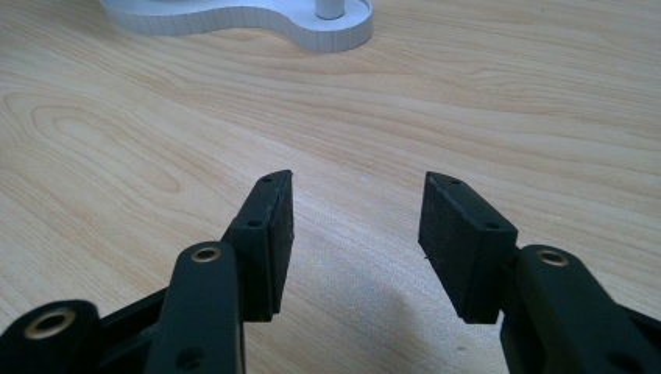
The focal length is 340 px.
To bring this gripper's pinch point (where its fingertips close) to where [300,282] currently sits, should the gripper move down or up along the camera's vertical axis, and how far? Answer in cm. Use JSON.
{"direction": "down", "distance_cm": 3.0}

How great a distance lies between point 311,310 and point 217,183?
0.251 feet

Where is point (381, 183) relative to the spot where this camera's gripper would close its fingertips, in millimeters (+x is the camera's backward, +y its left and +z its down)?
(-44, -15, -8)

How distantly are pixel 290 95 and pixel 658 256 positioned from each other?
18.2 centimetres

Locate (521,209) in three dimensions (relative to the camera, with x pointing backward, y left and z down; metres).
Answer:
(-0.144, -0.082, 0.010)

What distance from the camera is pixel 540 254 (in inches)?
2.70

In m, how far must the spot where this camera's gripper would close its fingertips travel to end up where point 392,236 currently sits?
0.034

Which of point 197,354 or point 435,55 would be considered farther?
point 435,55

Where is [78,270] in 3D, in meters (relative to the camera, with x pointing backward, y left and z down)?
(-0.136, 0.101, 0.034)

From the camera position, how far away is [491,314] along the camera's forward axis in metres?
0.078

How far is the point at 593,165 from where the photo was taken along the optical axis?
156 millimetres

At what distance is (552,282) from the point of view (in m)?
0.060

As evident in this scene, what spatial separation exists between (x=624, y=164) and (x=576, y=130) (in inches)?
1.04

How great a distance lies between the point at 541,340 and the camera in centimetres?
5.5

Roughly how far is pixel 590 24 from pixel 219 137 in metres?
0.260

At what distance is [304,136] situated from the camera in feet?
0.582

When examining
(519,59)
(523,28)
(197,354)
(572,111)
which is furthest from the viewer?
(523,28)

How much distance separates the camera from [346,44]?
0.731 feet

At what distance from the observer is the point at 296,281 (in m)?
0.129

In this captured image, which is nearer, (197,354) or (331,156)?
(197,354)

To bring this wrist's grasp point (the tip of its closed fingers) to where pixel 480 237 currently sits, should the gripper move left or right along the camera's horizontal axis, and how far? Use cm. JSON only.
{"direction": "right", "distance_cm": 2.3}

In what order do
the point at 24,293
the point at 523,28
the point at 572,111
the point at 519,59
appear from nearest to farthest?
the point at 24,293 < the point at 572,111 < the point at 519,59 < the point at 523,28

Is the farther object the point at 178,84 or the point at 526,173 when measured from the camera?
the point at 178,84

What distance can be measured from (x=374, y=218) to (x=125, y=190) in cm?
11.8

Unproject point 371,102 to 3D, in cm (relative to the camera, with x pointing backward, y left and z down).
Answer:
(-19.2, -2.4, -4.8)

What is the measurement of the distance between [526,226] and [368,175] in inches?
2.73

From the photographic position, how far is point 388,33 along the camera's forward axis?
23.7cm
